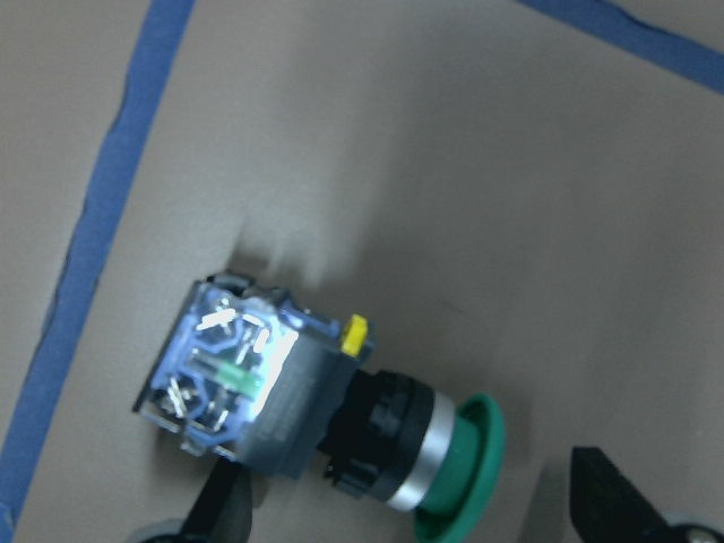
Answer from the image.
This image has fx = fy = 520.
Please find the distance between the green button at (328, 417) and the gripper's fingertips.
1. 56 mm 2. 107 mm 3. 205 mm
1.
